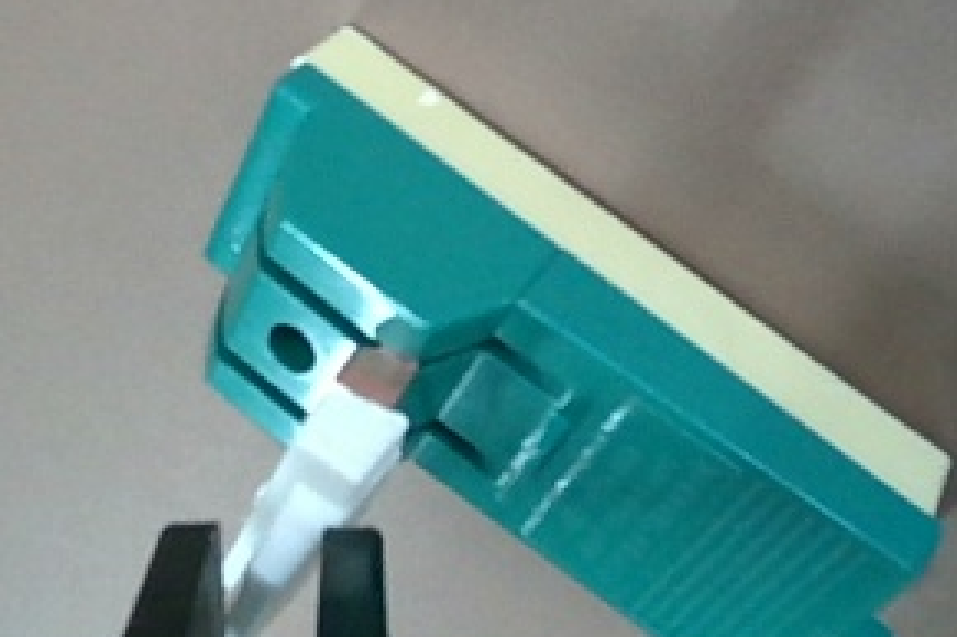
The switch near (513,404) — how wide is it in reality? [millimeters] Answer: 17 millimeters
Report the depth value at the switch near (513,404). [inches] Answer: 7.6 inches
